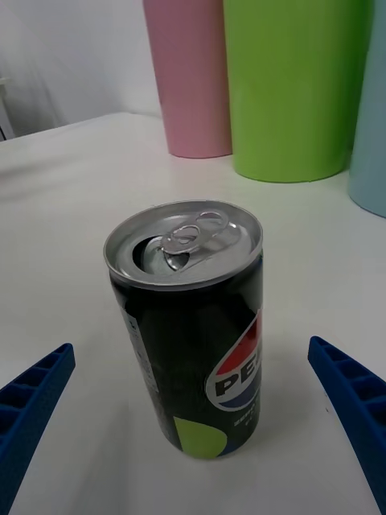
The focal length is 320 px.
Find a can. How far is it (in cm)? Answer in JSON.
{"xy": [190, 298], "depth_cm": 9.0}
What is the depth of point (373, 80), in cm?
26.4
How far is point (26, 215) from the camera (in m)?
0.397
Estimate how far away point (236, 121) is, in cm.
39.1
